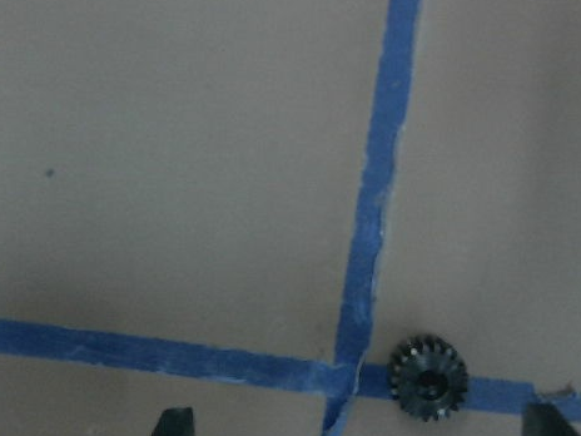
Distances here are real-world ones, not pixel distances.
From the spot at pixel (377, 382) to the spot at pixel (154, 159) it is 9.1 centimeters.
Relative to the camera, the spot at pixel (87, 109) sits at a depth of 16.7 centimeters.
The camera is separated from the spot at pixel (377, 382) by 16.9 centimeters.
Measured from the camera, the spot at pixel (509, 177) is 16.5 centimeters away.
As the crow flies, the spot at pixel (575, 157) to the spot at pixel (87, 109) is 14.0 centimeters.
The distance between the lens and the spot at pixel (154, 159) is 16.7 centimeters.
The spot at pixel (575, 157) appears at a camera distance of 16.4 centimeters.
